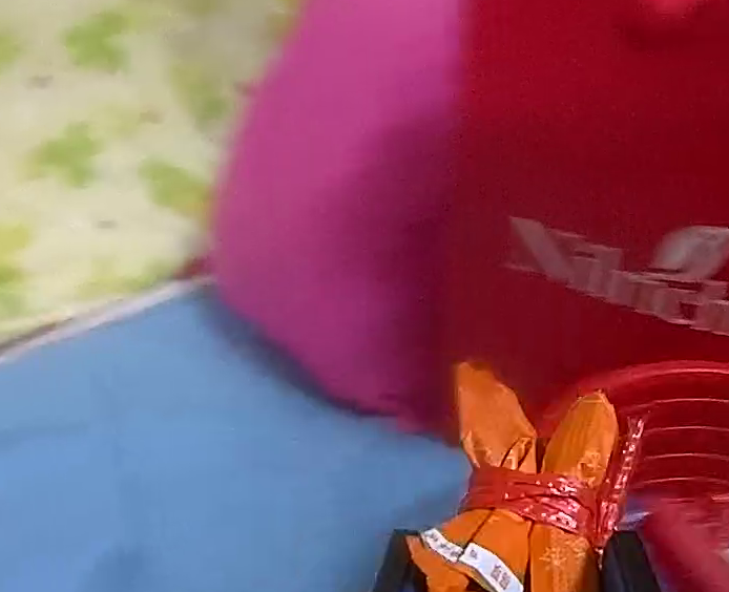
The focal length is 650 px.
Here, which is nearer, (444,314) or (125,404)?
(444,314)

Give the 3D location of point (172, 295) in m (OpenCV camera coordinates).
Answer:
(-0.230, -0.005, 0.748)

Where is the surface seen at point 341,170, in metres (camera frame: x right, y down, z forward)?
(-0.019, -0.092, 0.469)

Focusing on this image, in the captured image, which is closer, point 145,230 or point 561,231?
point 561,231

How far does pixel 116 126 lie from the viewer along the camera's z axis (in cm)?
84.8

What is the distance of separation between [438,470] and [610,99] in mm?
276

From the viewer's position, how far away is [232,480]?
0.44 m

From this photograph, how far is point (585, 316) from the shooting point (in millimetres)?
337

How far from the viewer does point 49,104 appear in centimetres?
81.7

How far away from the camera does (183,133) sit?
0.88 m

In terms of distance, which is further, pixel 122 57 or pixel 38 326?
pixel 122 57

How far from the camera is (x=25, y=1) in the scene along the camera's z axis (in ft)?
2.54

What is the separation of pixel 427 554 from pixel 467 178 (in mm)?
264

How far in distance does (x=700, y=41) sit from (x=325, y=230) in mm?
301

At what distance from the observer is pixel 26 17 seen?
781mm

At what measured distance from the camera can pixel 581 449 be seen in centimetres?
13.3

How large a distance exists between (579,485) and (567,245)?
0.715 feet
